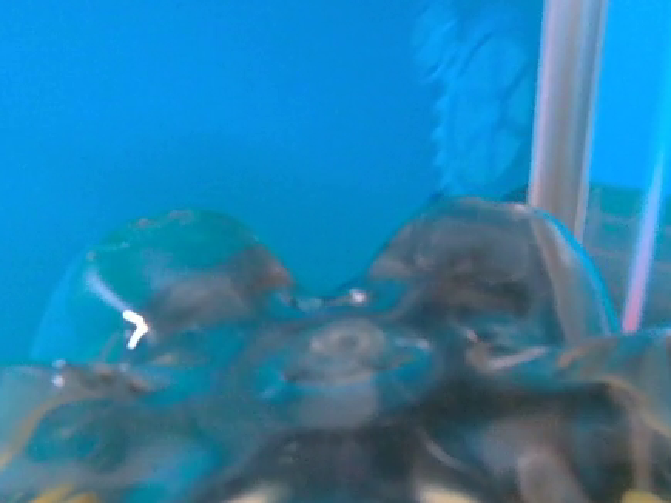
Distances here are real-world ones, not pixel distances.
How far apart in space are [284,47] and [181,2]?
0.06 meters

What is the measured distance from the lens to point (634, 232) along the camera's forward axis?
0.54 m

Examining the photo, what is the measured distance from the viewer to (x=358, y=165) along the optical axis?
0.38 meters

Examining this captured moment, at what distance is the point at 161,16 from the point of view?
0.26 metres

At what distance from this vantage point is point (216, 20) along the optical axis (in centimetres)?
27.7

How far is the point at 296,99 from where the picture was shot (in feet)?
1.06

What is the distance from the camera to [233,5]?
0.921 feet

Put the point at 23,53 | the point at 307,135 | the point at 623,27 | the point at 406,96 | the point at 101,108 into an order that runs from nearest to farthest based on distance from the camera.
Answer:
the point at 23,53
the point at 101,108
the point at 307,135
the point at 406,96
the point at 623,27

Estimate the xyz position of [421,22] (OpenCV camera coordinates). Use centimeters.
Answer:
(5.5, -14.5, 38.2)

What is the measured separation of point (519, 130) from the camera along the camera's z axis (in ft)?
1.67

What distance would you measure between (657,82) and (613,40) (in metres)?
0.05

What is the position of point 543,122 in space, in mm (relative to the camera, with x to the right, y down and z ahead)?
(182, -112, 523)

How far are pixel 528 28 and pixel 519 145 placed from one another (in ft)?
0.31

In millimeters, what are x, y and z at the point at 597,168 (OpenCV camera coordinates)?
(240, -75, 545)

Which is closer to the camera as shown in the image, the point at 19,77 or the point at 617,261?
the point at 19,77

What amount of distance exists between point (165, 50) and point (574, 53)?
14.46 inches

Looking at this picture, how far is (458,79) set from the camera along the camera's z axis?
42.8 cm

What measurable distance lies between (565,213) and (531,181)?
0.05m

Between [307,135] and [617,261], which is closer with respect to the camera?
[307,135]

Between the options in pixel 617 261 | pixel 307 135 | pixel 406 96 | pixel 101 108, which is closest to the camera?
pixel 101 108

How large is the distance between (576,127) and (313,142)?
0.30m

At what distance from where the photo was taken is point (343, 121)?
354 mm
